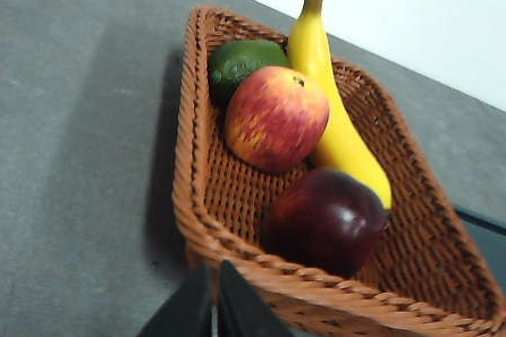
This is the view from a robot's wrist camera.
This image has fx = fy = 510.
Query: what sideways move puts the gripper in line with the brown wicker basket at (194,220)?
Result: Probably 1.0 cm left.
Query: what sideways move puts the gripper in line with the dark maroon plum at (329,220)?
Result: Probably 6.1 cm right.
Query: what sideways move puts the gripper in line with the green fruit at (245,60)?
Result: Probably 2.2 cm right.
Query: How far ahead, along the approach direction, is the green fruit at (245,60) from the gripper fingers?
Result: 29.0 cm from the fingertips.
Query: How much further along its pointing direction must the tool tip go to reach the level of the brown wicker basket at (194,220)?
Result: The brown wicker basket at (194,220) is 9.8 cm ahead.
